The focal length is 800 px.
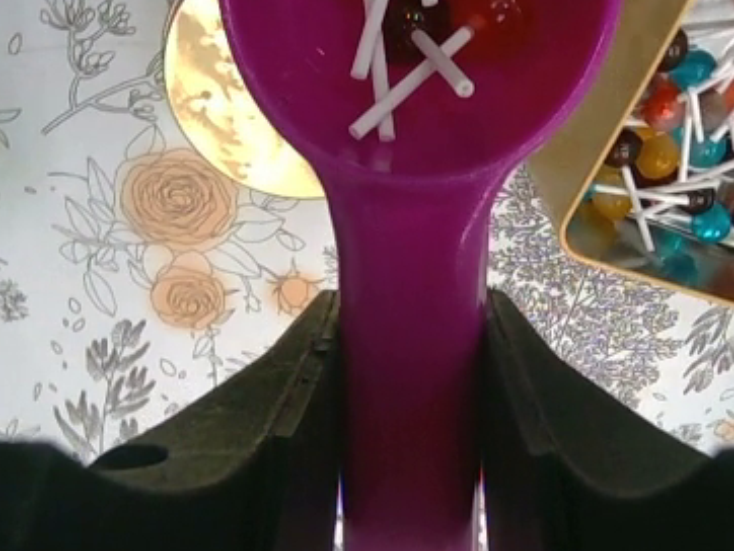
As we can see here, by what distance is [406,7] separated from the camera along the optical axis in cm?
12.2

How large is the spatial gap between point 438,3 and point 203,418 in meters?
0.073

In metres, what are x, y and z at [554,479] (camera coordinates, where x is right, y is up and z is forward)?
(0.015, -0.016, 0.065)

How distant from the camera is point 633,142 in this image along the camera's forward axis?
245 mm

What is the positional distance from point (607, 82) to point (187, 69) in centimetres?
12.0

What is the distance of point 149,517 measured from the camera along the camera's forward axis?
4.7 centimetres

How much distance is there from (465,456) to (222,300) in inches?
7.18

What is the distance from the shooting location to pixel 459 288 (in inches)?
4.59

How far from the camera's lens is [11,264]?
28.2 cm

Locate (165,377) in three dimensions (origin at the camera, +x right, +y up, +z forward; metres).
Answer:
(-0.077, -0.039, 0.316)

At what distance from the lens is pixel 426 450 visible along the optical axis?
12.5 centimetres

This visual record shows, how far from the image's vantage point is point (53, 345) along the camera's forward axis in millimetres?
304

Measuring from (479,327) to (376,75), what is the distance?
42mm

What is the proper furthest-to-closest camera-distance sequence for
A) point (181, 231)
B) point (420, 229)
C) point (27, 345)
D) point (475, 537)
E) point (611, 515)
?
point (27, 345) > point (181, 231) > point (475, 537) > point (420, 229) > point (611, 515)

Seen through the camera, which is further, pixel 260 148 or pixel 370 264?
pixel 260 148

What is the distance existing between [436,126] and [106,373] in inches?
9.17

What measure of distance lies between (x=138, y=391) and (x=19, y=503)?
29.6cm

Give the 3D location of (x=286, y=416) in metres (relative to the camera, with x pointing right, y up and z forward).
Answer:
(-0.008, -0.015, 0.088)

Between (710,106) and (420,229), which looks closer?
(420,229)

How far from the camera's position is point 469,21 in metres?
0.122

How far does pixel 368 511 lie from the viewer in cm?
13.0

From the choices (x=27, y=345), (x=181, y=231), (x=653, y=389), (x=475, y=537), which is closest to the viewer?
(x=475, y=537)
